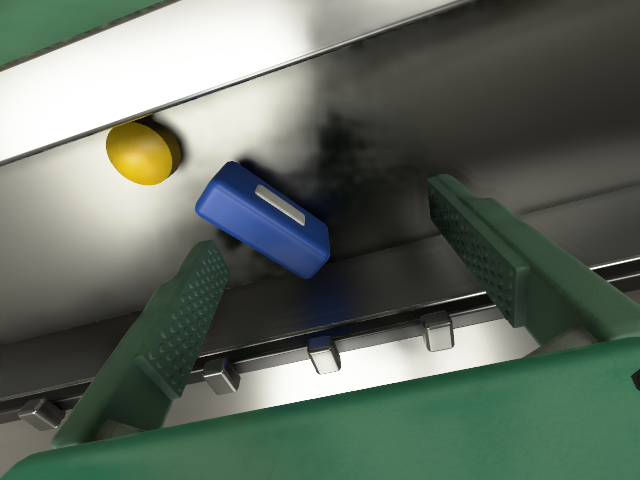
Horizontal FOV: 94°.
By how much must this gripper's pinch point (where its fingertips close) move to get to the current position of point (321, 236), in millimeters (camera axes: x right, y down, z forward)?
(1, 3, -2)

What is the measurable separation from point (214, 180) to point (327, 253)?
0.06 meters

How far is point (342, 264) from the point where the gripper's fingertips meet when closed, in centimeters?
3.3

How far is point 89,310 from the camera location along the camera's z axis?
0.630 feet

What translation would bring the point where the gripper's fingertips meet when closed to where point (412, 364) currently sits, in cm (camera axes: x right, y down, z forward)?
(4.5, 6.7, 0.1)

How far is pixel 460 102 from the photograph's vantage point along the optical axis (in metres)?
0.13

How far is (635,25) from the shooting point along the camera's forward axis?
120mm

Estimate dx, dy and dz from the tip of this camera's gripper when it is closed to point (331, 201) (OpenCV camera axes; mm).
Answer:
(6, -15, 10)

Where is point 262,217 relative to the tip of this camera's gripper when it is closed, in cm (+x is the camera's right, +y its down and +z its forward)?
(-2.4, -0.4, -2.1)

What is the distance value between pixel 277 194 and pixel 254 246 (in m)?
0.03

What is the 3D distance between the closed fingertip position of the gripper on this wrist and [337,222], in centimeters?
2.0

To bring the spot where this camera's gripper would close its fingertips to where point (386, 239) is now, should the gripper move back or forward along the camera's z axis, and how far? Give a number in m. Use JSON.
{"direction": "forward", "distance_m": 0.023}

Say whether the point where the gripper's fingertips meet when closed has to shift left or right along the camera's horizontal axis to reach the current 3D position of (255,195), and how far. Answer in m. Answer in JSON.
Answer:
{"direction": "left", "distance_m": 0.028}

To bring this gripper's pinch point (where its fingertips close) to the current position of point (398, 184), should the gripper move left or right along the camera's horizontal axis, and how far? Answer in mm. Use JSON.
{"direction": "right", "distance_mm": 40}

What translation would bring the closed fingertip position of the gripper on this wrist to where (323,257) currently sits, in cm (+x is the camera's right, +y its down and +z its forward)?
(0.1, 1.3, -1.0)

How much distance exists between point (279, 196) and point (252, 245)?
0.03m

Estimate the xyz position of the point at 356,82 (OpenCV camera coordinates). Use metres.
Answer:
(0.016, -0.068, 0.129)

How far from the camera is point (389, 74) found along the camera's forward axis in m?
0.13

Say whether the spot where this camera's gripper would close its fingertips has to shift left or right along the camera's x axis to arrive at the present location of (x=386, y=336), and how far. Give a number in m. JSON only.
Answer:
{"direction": "right", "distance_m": 0.028}

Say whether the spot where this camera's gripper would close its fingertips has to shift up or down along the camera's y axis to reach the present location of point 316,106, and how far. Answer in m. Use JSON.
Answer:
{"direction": "up", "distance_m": 0.055}
